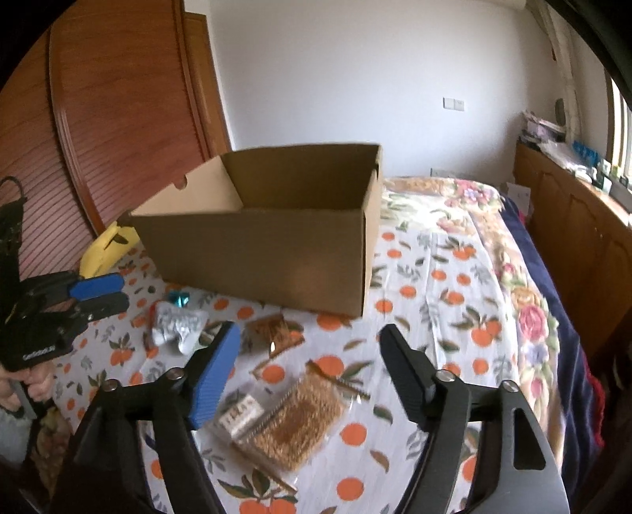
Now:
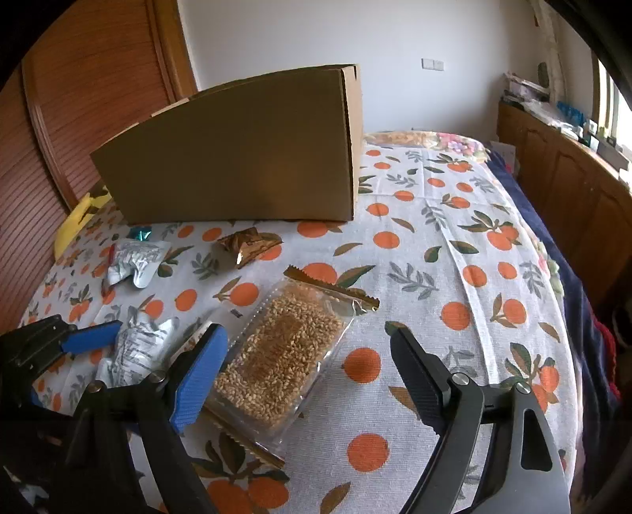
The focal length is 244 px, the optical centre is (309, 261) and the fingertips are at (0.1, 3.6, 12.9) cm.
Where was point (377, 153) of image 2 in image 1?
[391, 236]
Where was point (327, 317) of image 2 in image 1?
[333, 403]
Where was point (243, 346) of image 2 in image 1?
[275, 418]
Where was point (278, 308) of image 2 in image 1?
[300, 395]
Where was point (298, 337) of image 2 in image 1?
[313, 416]
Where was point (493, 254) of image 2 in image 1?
[471, 351]
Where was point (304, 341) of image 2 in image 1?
[316, 419]
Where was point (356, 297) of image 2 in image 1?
[356, 392]
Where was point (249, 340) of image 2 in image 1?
[280, 414]
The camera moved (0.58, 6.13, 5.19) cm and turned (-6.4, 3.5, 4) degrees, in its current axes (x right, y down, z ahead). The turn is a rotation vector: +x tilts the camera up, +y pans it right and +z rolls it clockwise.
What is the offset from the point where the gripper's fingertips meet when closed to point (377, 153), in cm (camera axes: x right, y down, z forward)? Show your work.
Same point in image 1: (391, 236)
Lens distortion: too large to triangulate
Depth by eye ≈ 29.7 cm
Right of the camera ≈ 9.1 cm
Down from the camera ≈ -14.5 cm
Offset = (right, down, depth) - fingertips = (9.1, -14.5, 29.7) - (0.1, 3.6, 12.9) = (9.0, -18.1, 16.8) cm
Is that point where the fingertips would close? no
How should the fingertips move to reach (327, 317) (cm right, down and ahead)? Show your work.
Same point in image 1: (333, 403)
Lens distortion: too large to triangulate
Depth by eye ≈ 12.3 cm
Right of the camera = (x - centre x) * depth / focal length = (327 - 309) * 12.3 / 244 = 0.9 cm
Down from the camera = (y - centre y) * depth / focal length = (317 - 261) * 12.3 / 244 = 2.8 cm
Offset = (right, down, depth) - fingertips = (0.9, 2.8, 12.3) - (0.1, 3.6, 12.9) = (0.8, -0.8, -0.6) cm
Is that point where the fingertips would close? yes
